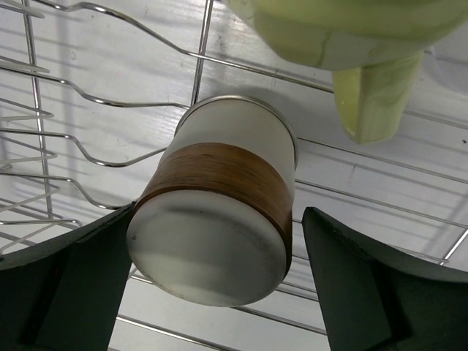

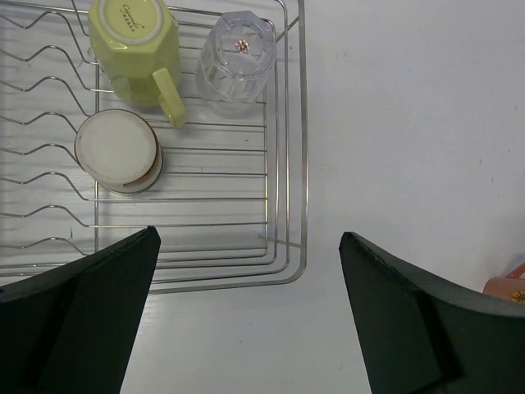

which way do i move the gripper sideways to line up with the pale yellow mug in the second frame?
Left

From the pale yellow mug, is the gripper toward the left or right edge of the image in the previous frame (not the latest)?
Left

